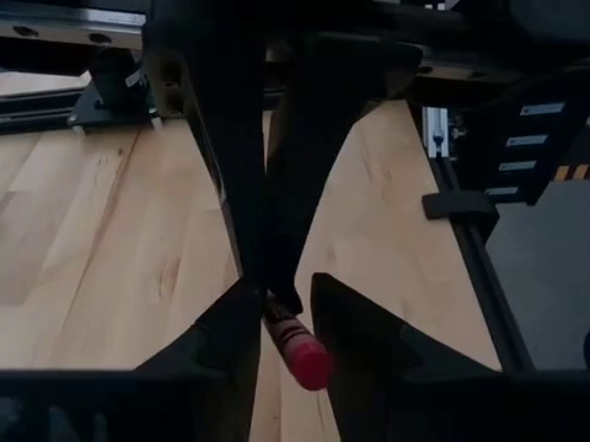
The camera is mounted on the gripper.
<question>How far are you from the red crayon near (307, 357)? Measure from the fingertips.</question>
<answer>1.3 in</answer>
